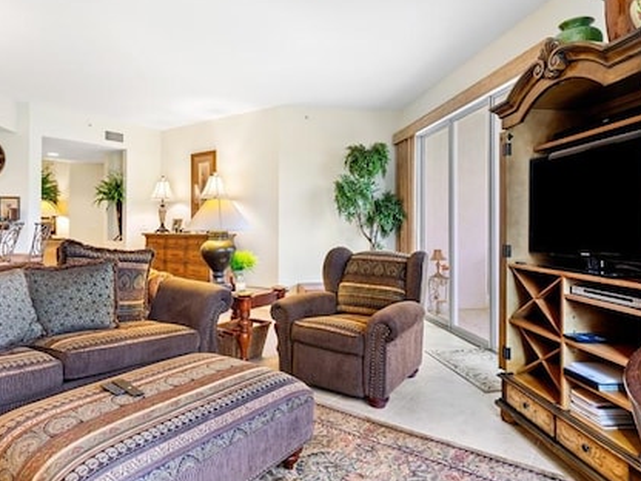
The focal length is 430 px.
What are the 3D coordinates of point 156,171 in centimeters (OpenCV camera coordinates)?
(-286, -120, 745)

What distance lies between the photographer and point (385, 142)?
6121 millimetres

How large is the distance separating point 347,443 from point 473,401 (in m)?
1.01

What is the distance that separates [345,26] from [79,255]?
269cm

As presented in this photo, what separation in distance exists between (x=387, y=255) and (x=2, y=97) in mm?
5332

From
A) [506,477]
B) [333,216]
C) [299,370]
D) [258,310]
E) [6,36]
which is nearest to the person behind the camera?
[506,477]

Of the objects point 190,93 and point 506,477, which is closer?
point 506,477

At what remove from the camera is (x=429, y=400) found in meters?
2.79

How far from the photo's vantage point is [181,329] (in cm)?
276

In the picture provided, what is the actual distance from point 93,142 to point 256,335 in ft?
15.9

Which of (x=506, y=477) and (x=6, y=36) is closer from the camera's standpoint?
(x=506, y=477)

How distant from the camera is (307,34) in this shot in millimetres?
3683

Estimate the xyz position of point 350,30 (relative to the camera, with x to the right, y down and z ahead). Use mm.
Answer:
(251, -1768, 3580)

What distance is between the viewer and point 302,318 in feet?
9.89

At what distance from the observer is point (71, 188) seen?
894 cm

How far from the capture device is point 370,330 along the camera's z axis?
2.60m

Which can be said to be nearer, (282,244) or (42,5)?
(42,5)

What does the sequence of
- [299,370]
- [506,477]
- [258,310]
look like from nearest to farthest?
[506,477]
[299,370]
[258,310]

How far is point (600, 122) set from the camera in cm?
225

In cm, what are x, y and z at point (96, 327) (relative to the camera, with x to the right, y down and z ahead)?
(-135, 52, 258)

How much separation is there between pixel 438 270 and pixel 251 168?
117 inches

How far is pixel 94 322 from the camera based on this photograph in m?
2.58

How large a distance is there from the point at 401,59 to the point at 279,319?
2854mm
